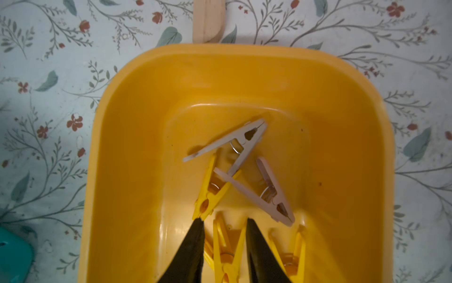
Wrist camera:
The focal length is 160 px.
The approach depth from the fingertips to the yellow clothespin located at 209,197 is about 38 mm.
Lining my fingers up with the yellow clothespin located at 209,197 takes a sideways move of 13 mm to the left.
